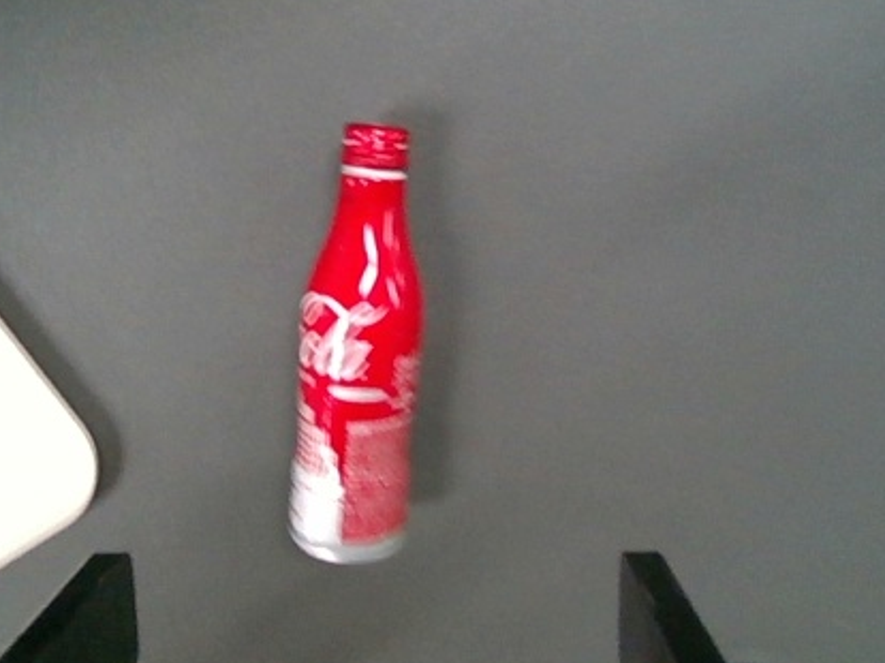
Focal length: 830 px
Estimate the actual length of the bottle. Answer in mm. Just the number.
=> 185
